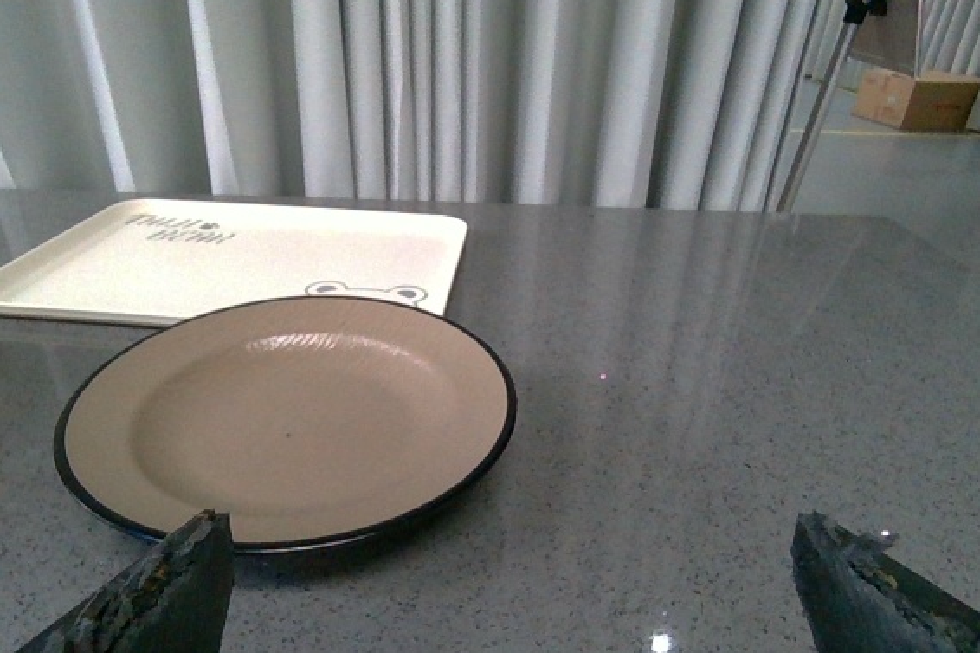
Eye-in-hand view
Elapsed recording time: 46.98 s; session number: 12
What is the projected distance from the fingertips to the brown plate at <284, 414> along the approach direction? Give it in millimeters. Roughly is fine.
Approximately 249 millimetres.
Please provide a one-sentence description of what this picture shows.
A round brown plate with a black rim and a cream-coloured tray rest on a speckled grey surface, with pale curtains in the background and gripper fingers at the lower edge.
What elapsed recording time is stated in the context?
The stated elapsed recording time is 46.98 s.
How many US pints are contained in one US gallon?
Eight pints
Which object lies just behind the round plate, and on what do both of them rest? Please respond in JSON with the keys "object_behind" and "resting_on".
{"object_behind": "cream-coloured tray", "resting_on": "speckled grey surface"}
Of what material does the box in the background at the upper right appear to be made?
Cardboard
